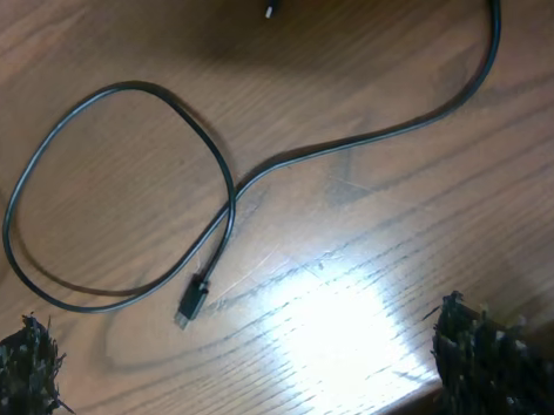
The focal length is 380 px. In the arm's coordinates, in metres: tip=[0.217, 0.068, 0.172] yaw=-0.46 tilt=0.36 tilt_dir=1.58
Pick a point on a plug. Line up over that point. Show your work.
Plug: pixel (195, 294)
Spot straight below the gripper: (277, 231)
Error right in the image ≈ -0.060 m
Error up in the image ≈ -0.049 m
Image right, in the arm's axes = (cos(yaw), sin(yaw)) = (cos(-0.46), sin(-0.46)) = (0.896, -0.444)
Image up, in the arm's axes = (-sin(yaw), cos(yaw)) = (0.444, 0.896)
Move = error right × image right + error up × image up = -0.060 × (0.896, -0.444) + (-0.049) × (0.444, 0.896) = (-0.076, -0.017) m
Target = tip + move = (0.217, 0.068) + (-0.076, -0.017) = (0.141, 0.051) m
Distance to move = √((-0.076)² + (-0.017)²) = 0.078 m
Already lined up (within 0.02 m)? 0.078 ≥ 0.02, so no
